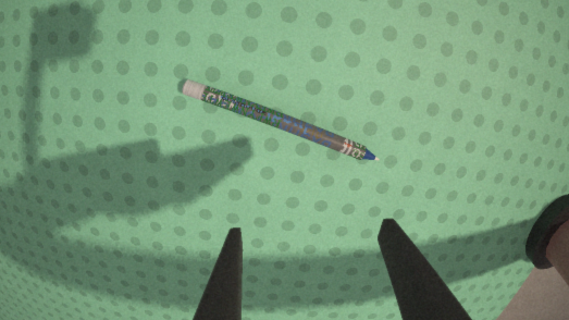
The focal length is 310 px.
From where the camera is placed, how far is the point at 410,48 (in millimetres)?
185

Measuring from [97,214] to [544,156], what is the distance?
1.352 feet

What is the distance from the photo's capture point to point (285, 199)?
23.2 centimetres

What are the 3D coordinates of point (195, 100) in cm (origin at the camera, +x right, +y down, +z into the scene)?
(-6.0, -4.0, 20.0)

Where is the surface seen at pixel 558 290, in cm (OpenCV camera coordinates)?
(189.9, 87.8, 141.5)

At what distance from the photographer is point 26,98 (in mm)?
194

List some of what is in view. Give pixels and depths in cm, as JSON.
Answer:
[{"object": "pen", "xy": [276, 120], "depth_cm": 19.5}]

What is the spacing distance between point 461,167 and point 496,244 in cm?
11.4

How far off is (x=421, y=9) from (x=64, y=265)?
1.346ft

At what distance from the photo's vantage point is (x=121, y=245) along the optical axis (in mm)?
254

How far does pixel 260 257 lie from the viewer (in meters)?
0.256

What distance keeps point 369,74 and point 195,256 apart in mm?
204

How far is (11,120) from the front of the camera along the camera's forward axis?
0.201 meters

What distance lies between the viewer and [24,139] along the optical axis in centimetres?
20.9

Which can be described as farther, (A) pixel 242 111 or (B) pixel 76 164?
(B) pixel 76 164

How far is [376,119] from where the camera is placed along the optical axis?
20.6 cm
